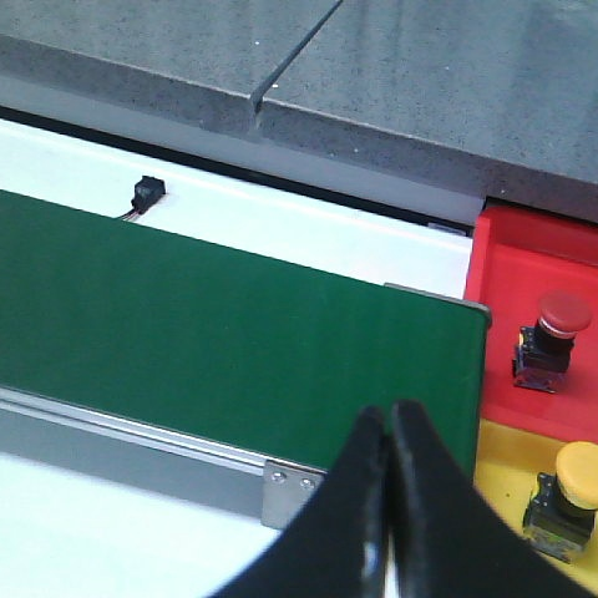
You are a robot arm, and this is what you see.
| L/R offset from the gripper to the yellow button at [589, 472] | Right 10.8 cm |
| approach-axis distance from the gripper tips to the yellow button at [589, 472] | 18.3 cm |
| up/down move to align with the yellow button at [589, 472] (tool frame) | Down 14.4 cm |
